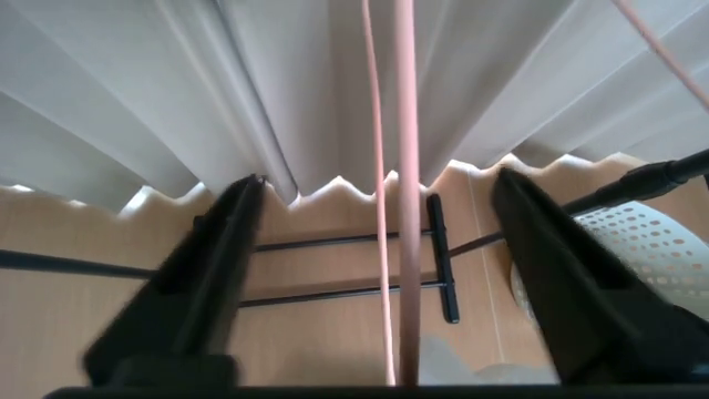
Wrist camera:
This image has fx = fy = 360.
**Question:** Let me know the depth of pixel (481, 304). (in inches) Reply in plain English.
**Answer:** Pixel (481, 304) has a depth from the camera of 42.3 inches.

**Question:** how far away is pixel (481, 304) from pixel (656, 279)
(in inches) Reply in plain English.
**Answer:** Between pixel (656, 279) and pixel (481, 304), the distance is 17.5 inches.

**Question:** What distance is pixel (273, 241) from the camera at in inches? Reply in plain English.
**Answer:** From the lens, pixel (273, 241) is about 44.4 inches away.

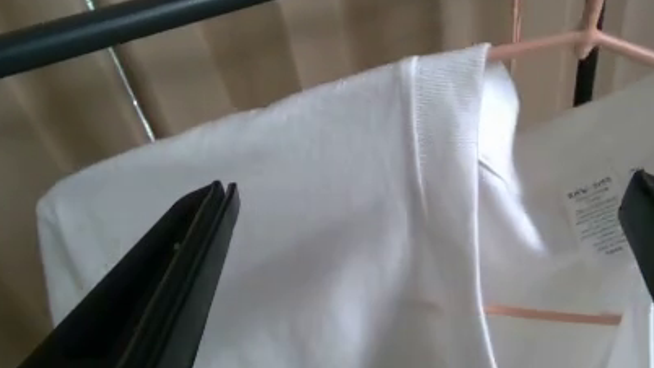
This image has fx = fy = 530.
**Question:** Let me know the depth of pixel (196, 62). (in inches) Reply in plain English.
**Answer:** Pixel (196, 62) has a depth from the camera of 24.0 inches.

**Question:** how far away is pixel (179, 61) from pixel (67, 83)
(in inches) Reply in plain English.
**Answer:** Between pixel (67, 83) and pixel (179, 61), the distance is 4.4 inches.

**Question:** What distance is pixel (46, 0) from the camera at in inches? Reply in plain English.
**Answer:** From the lens, pixel (46, 0) is about 20.4 inches away.

